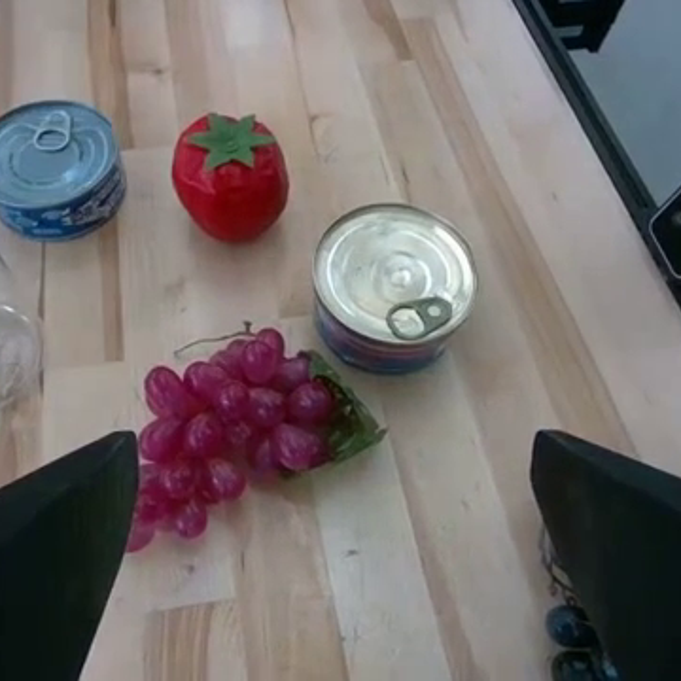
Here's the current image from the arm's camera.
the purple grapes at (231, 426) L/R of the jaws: Left
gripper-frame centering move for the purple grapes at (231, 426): Left 3.4 centimetres, then down 7.2 centimetres
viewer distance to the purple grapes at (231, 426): 27.4 centimetres
